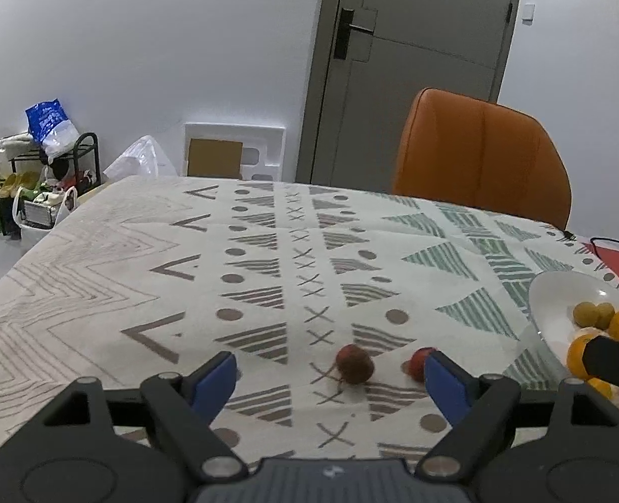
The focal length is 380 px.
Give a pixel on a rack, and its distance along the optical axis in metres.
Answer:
(34, 168), 1.519 metres

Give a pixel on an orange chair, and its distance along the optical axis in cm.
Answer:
[481, 159], 77.2 cm

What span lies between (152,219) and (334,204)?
0.220 metres

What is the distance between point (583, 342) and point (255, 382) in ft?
0.817

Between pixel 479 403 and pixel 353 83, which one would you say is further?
pixel 353 83

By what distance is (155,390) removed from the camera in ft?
0.286

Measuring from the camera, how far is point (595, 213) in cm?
95.7

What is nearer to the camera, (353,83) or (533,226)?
(533,226)

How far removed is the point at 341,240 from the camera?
38.3cm

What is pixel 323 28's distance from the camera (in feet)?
4.640

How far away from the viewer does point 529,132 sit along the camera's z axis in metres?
0.756

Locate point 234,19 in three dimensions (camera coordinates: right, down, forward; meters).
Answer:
(-0.340, -1.007, 1.378)

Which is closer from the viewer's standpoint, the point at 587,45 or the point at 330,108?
the point at 587,45

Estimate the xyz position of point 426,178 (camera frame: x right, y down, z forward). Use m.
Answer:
(0.224, -0.143, 0.692)

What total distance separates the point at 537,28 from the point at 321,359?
1.716m

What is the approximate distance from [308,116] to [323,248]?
4.548 feet

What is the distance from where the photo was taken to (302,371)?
0.234 metres

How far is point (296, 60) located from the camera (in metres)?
1.486

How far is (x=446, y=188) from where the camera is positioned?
734mm
